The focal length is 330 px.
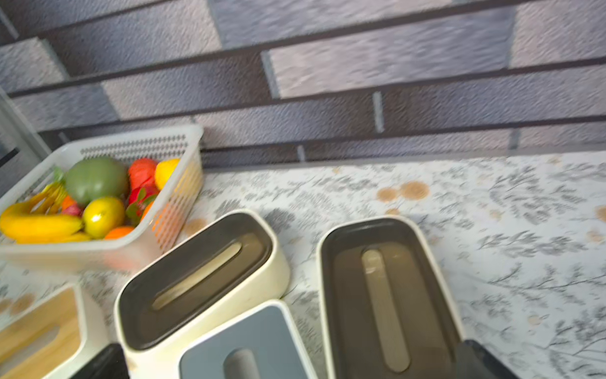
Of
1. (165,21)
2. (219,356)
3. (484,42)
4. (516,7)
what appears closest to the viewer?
(219,356)

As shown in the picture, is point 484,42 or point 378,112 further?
point 378,112

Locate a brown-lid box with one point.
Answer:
[343, 309]

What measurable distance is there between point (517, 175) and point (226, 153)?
503 mm

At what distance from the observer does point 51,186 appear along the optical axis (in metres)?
0.628

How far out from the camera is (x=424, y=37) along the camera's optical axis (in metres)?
0.480

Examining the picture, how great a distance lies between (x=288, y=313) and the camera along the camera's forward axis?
1.152 feet

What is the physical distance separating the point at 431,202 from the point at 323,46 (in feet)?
0.895

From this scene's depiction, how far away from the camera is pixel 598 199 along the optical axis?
43.6 centimetres

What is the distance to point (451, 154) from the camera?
0.573 metres

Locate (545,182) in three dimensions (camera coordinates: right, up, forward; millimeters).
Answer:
(331, 10, 472)

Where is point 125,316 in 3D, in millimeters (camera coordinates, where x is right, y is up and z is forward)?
(-204, -135, 379)

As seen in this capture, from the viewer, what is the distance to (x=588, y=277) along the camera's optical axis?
0.373 metres

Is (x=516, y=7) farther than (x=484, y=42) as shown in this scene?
No

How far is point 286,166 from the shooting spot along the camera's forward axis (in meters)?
0.652

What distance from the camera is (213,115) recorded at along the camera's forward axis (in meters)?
0.625

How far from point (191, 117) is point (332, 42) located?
307mm

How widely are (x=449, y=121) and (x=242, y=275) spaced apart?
403 mm
